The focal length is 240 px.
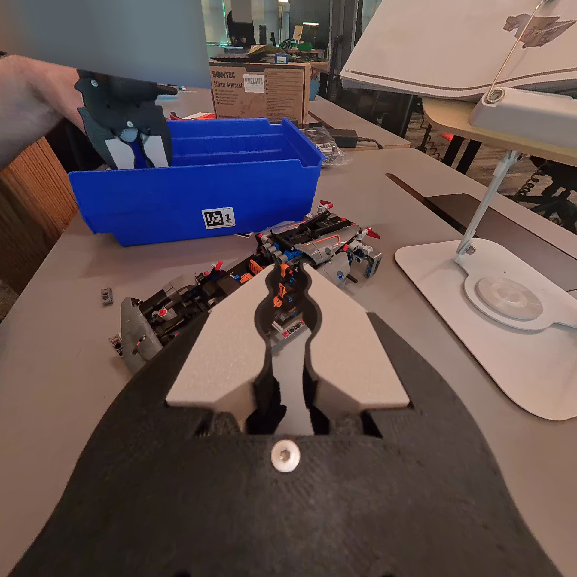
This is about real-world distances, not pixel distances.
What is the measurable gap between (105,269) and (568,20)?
0.466m

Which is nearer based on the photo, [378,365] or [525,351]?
[378,365]

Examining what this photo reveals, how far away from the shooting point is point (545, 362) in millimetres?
222

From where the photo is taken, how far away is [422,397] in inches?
2.56

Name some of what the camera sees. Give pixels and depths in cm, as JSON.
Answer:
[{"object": "half-built model", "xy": [315, 246], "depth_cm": 24.2}, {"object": "table", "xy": [56, 390], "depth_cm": 19.7}]

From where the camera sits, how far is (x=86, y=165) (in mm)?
753

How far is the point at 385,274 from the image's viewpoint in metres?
0.306

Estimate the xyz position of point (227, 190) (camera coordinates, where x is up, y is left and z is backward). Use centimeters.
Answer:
(12.2, 7.6, -29.9)

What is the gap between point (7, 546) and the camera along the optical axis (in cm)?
13.7

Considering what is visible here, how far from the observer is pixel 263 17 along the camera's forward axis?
4808mm

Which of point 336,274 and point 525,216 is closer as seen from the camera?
point 336,274

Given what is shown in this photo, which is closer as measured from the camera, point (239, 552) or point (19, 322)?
point (239, 552)

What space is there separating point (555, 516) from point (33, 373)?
1.295 ft

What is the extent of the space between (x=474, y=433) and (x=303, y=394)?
156 millimetres

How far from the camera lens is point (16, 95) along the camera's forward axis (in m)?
0.292

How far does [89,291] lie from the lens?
0.894ft

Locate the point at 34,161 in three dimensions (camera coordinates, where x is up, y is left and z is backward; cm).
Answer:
(25.4, 50.7, -48.4)

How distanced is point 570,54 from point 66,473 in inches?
16.81
